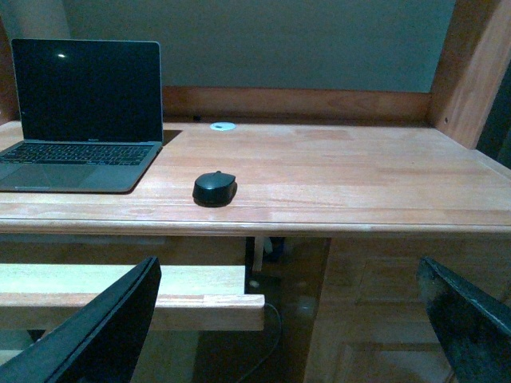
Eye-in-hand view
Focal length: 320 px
From the end effector fingertips to the mouse it is 35.8 cm.
